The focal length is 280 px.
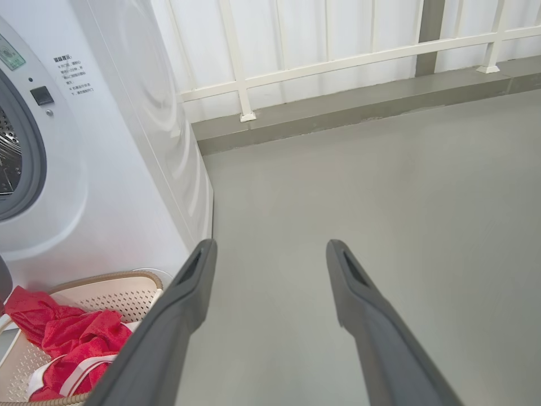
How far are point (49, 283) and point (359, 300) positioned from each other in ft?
2.27

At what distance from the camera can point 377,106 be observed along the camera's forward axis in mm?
1296

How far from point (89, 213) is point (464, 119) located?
1.38 meters

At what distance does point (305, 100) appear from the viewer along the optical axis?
4.837 feet

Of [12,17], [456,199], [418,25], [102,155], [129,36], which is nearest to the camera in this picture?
[12,17]

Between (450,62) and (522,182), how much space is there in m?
0.93

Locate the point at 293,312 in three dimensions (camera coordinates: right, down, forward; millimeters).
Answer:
(48, 234, 580)

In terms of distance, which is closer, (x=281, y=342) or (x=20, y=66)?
(x=20, y=66)

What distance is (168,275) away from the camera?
0.58 meters

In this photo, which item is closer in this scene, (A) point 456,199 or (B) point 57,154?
(B) point 57,154

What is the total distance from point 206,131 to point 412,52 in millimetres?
1001

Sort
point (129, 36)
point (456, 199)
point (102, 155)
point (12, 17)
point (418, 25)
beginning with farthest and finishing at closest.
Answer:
point (418, 25) > point (456, 199) > point (129, 36) > point (102, 155) > point (12, 17)

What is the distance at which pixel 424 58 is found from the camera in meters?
1.44

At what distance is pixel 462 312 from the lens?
20.62 inches

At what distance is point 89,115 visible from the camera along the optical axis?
0.39 meters

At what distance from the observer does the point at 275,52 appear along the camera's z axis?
1.30m

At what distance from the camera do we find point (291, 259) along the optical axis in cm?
70.7

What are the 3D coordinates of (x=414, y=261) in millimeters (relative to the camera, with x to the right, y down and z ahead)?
(331, 135, 640)

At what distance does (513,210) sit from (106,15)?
96.9cm

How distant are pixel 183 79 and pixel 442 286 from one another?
1.27m

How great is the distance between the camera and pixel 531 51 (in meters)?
1.39

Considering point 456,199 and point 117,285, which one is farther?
point 456,199

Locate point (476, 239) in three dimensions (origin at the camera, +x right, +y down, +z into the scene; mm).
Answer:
(492, 87, 666)
